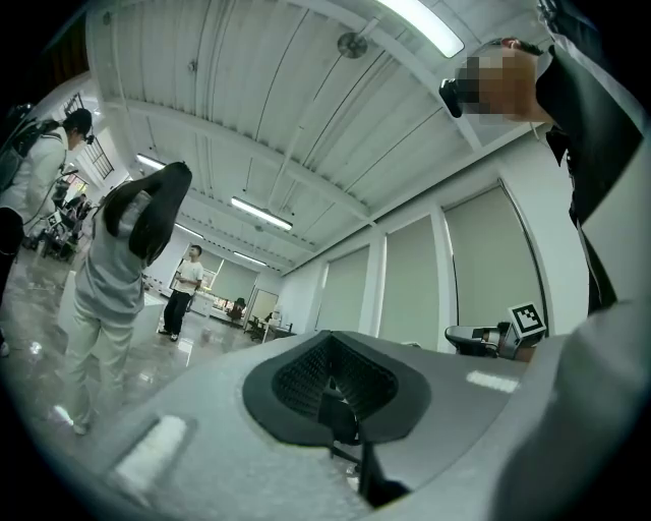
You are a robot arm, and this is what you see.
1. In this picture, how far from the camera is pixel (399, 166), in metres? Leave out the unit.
1.506
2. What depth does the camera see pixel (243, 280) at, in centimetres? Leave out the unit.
457.6
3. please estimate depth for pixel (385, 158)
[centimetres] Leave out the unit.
147.2
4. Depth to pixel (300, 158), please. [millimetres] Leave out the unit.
1726
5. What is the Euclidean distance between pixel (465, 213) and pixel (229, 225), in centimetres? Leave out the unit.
454.0
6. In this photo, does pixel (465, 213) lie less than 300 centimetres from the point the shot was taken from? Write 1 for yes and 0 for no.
1
